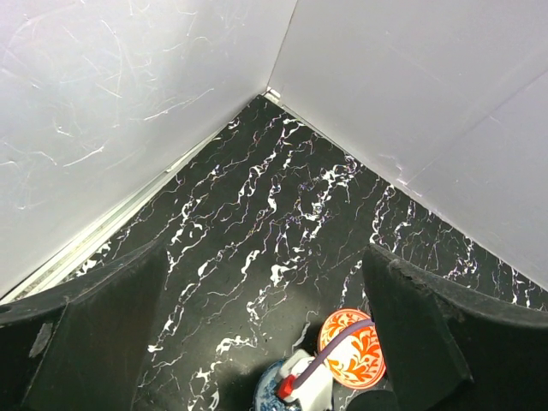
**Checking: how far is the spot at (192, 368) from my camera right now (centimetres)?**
Its depth is about 48.5 centimetres.

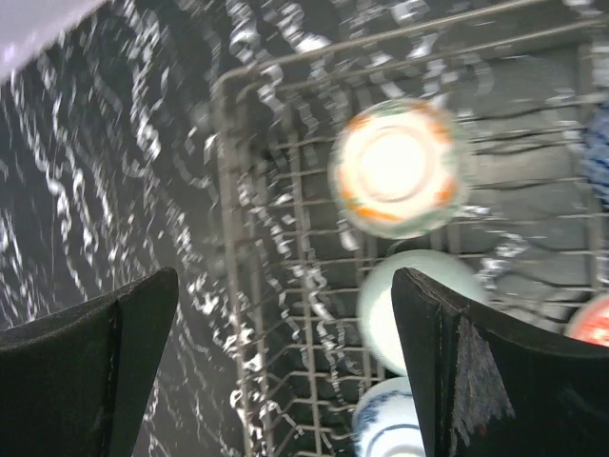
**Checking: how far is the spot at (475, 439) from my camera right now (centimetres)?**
Its depth is about 8.4 centimetres.

